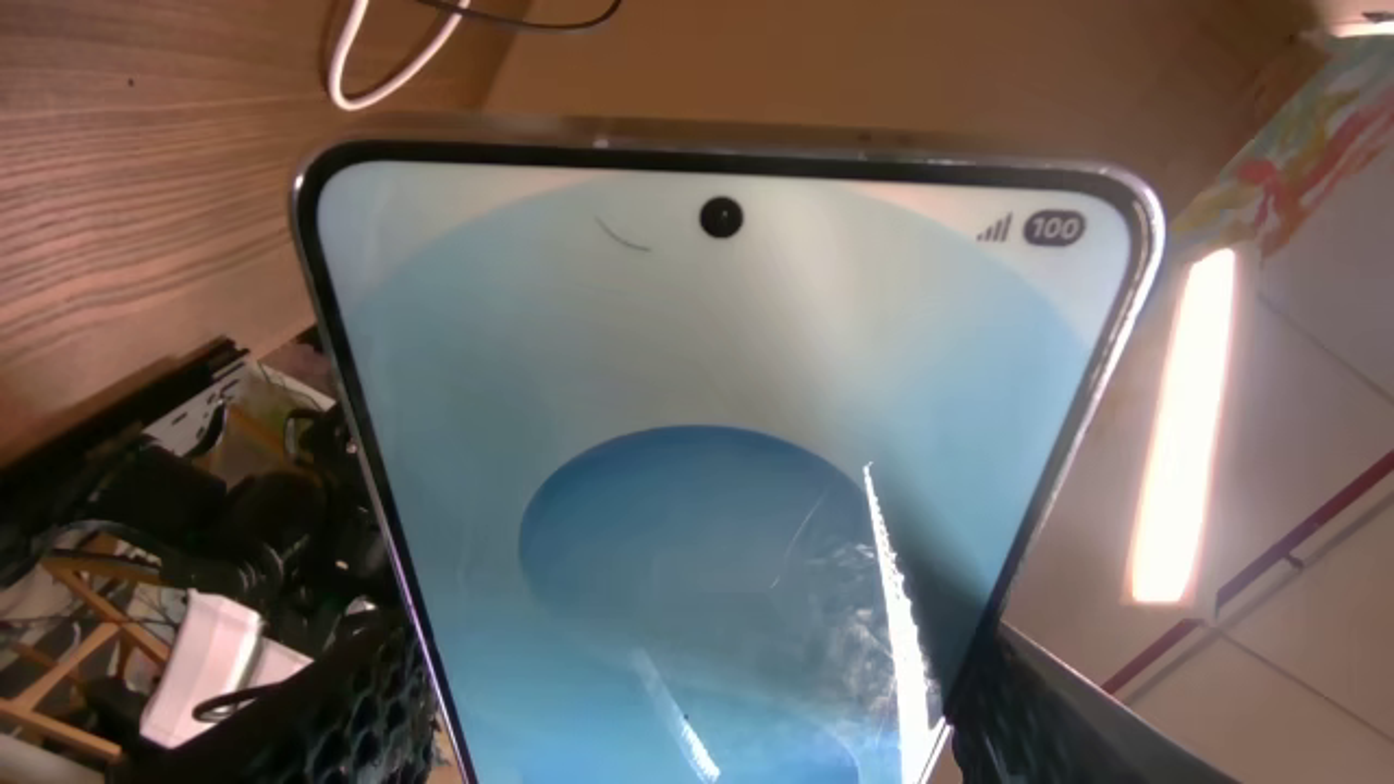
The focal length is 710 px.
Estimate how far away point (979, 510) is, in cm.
7.4
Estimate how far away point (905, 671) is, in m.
0.09
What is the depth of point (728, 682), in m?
0.09
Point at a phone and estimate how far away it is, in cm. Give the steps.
Pixel: (724, 369)
Edges: (362, 458), (1068, 458)
Size in the image = 1068 − 362 = 706 px
Real size ≈ 7.2 cm
Distance from the camera = focal length × real size ÷ size in the image = 710 × 7.2 ÷ 706 = 7.2 cm
